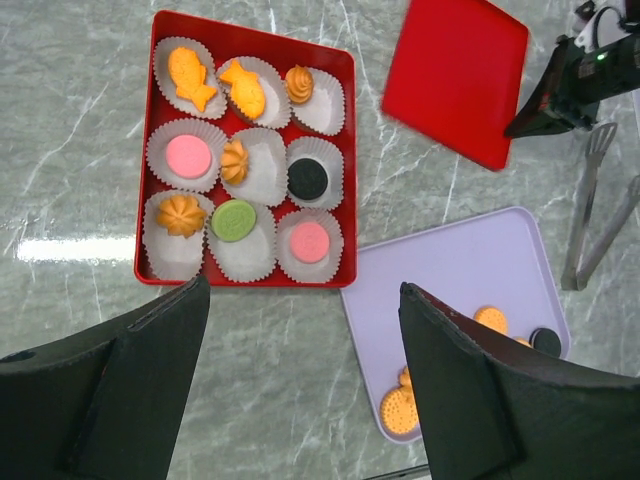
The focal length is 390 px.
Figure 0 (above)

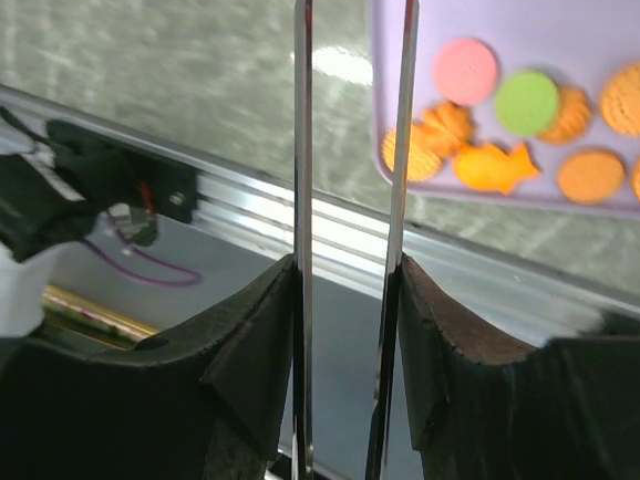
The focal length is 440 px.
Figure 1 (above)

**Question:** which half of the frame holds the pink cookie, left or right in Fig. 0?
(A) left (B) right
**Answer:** A

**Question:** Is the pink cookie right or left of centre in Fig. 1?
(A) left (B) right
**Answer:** B

